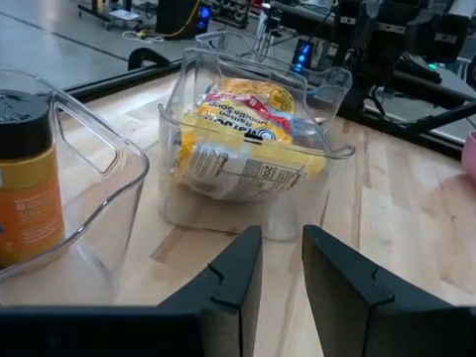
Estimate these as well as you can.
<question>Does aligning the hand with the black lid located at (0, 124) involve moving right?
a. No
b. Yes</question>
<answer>a</answer>
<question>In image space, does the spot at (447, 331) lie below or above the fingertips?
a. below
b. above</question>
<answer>a</answer>
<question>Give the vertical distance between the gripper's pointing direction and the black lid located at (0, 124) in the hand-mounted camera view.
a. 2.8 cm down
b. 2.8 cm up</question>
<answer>b</answer>
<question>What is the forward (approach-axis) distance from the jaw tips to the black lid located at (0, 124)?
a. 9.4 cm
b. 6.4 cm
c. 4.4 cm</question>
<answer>b</answer>
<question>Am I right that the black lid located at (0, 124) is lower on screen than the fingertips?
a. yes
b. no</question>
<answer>b</answer>
